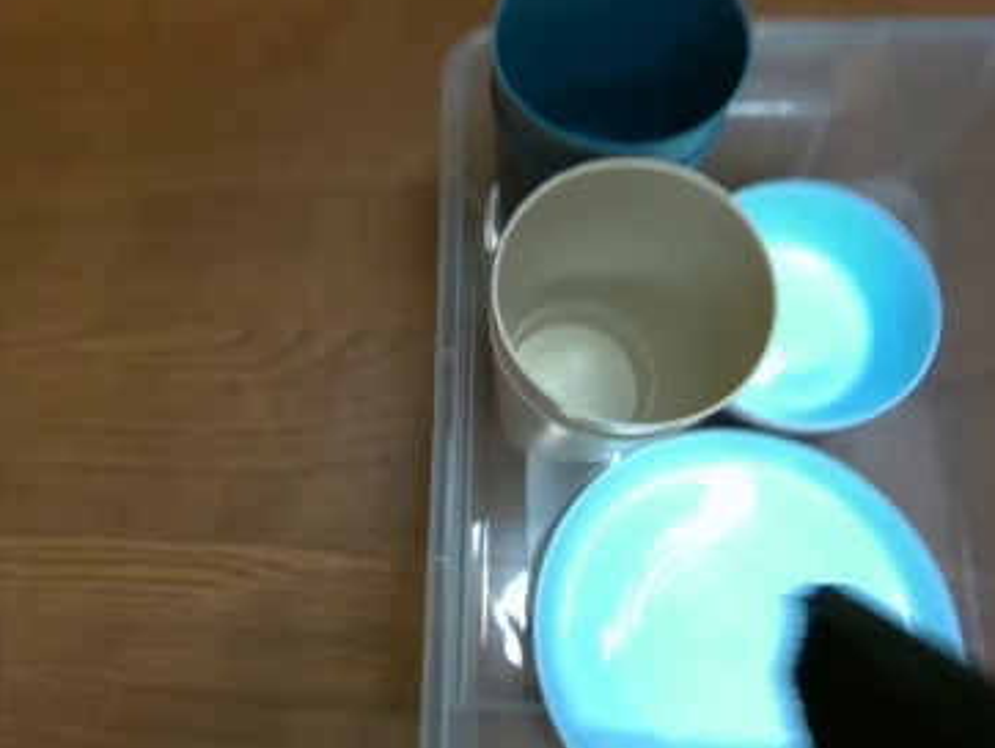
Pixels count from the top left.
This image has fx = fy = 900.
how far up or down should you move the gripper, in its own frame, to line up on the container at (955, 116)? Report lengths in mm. The gripper should go 37 mm down.
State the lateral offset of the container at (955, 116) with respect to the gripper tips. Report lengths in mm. 272 mm right.
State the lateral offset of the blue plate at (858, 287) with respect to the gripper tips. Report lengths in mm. 236 mm right.
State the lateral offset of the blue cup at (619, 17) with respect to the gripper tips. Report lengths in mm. 90 mm right.
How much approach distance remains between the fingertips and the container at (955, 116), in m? 0.354 m more.
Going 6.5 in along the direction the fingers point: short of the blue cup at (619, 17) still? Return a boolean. True
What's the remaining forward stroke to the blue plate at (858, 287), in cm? Something like 33.6 cm.
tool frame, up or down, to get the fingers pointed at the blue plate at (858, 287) It's down in the gripper's frame.
